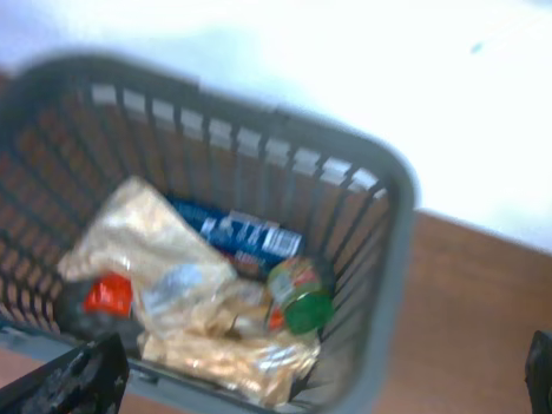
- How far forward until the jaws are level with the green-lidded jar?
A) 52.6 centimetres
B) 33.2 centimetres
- B
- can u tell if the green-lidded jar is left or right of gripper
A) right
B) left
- B
